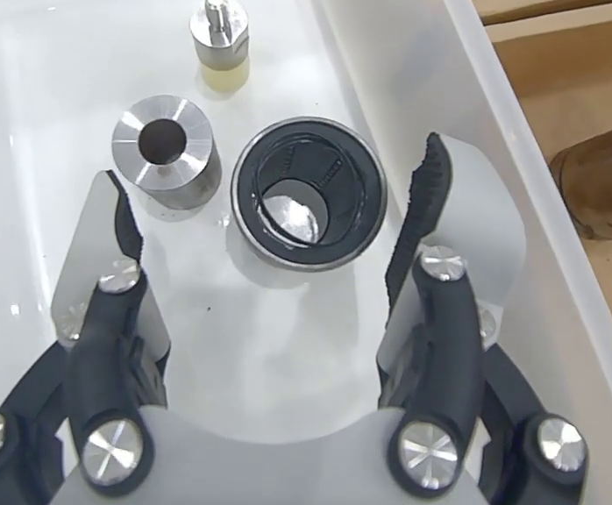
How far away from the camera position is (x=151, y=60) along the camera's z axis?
20.3 centimetres

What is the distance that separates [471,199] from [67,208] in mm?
185

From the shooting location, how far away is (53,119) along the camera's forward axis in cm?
19.8

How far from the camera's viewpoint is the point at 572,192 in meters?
0.198

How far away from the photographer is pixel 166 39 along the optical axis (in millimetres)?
204

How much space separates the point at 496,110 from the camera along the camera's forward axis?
11.3 centimetres

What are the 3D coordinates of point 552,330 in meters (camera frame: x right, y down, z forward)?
(0.071, 0.022, 0.128)

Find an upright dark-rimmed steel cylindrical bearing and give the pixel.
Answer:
(308, 206)

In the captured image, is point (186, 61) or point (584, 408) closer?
point (584, 408)

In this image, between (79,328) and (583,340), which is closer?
(79,328)

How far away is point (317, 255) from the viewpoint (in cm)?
13.7

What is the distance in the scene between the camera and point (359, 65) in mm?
203

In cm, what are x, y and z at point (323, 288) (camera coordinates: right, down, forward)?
(0.8, 1.6, 21.0)

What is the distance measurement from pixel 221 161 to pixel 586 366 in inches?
6.52

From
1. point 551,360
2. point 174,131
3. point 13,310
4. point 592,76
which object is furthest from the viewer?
point 592,76

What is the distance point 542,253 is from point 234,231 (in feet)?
0.440

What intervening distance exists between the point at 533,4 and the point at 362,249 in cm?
12.4

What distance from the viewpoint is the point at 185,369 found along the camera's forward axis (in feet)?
0.664
